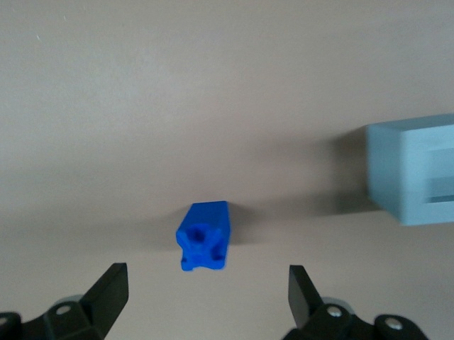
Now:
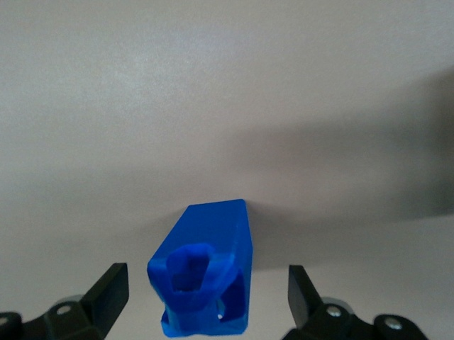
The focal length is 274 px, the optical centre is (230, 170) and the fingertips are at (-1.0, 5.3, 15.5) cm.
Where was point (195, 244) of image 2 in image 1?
[200, 223]
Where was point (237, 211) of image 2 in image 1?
[222, 207]
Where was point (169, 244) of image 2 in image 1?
[186, 223]
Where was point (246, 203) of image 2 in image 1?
[227, 203]
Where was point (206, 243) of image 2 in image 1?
[206, 223]
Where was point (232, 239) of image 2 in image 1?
[219, 222]
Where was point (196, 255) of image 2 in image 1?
[200, 229]
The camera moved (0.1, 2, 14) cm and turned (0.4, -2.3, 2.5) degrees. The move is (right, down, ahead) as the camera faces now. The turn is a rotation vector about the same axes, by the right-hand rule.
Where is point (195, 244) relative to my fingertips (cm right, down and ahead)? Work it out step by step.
Same point in image 1: (200, 223)
Lens distortion: small
With the camera's turn undone = (200, 223) rotated by (-0.4, 2.3, -2.5) degrees = (213, 226)
Parallax in x = 213 − 195 = 18 px
Pixels from centre = 213 − 230 = -17 px
Depth = (focal length × move right − pixels from centre × move ahead) / parallax = (274 × 0.1 − (-17) × 14) / 18 = (27.4 − (-238)) / 18 = 265.4 / 18 = 14.7 cm
Right of the camera = (x − centre x) × depth / focal length = (195 − 230) × 14.7 / 274 = -1.9 cm
Down from the camera = (y − centre y) × depth / focal length = (244 − 170) × 14.7 / 274 = 4.0 cm
From the fingertips = (right, down, depth) − fingertips = (-1.9, 4.0, 14.7) − (-1.0, 5.3, 15.5) = (-0.9, -1.3, -0.8) cm
Between the fingers? maybe
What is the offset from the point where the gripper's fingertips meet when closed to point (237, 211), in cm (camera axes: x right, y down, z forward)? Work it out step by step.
Same point in image 1: (222, 207)
Lens distortion: small
With the camera's turn undone = (222, 207) rotated by (-0.4, 2.3, -2.5) degrees = (235, 209)
Parallax in x = 235 − 237 = -2 px, too small to triangulate
Estimated depth ≈ 18.3 cm
Right of the camera = (x − centre x) × depth / focal length = (237 − 230) × 18.3 / 274 = 0.5 cm
Down from the camera = (y − centre y) × depth / focal length = (211 − 170) × 18.3 / 274 = 2.7 cm
From the fingertips = (right, down, depth) − fingertips = (0.5, 2.7, 18.3) − (-1.0, 5.3, 15.5) = (1.5, -2.6, 2.8) cm
Between the fingers? no
